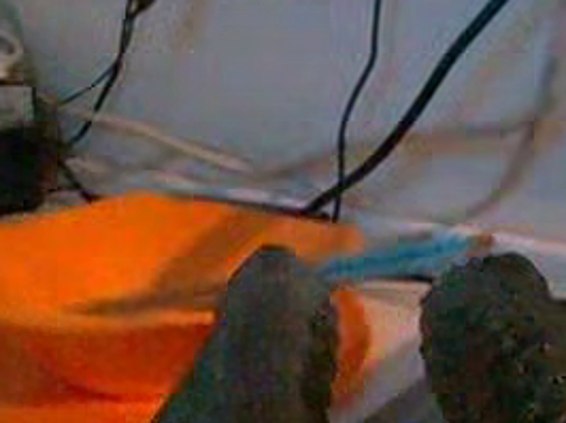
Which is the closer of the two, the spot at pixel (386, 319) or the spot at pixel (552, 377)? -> the spot at pixel (552, 377)
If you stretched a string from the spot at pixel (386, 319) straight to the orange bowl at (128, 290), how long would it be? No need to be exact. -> 13 cm
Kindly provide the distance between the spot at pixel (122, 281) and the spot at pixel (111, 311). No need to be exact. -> 3 cm
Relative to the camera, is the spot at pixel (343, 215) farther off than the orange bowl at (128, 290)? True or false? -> true
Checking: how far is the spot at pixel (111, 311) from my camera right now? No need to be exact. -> 41 cm
